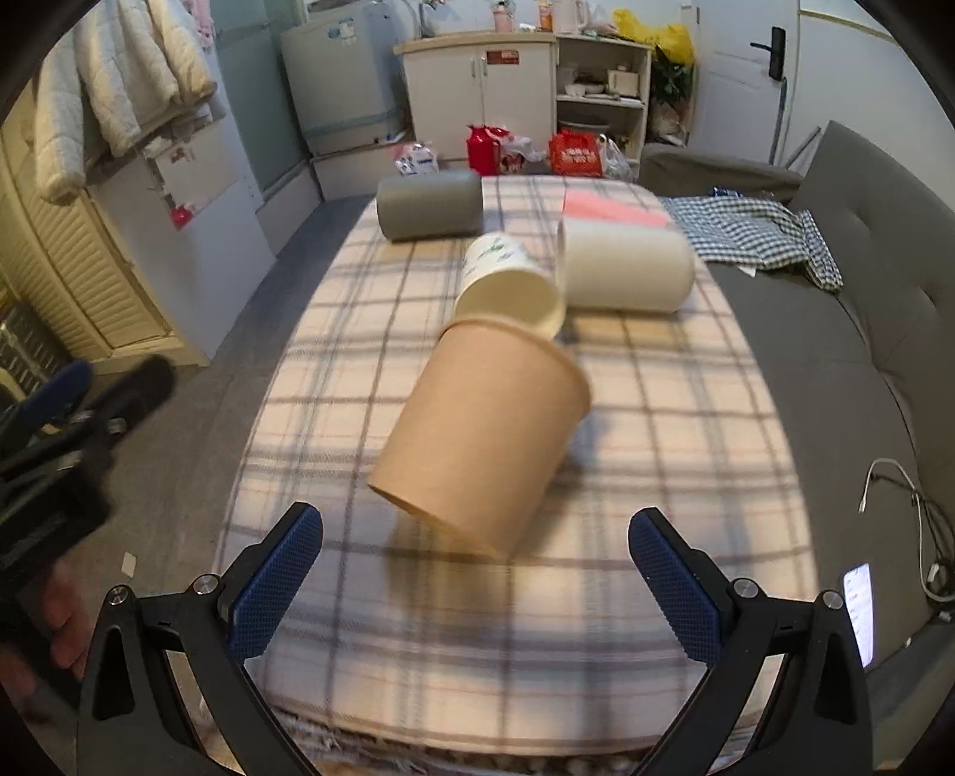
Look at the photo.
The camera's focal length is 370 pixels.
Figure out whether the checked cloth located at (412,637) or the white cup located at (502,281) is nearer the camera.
The checked cloth.
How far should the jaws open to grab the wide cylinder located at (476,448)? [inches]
2.9 in.
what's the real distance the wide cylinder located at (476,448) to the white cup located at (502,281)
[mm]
117 mm.
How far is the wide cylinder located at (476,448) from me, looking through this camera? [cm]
14.0 cm.
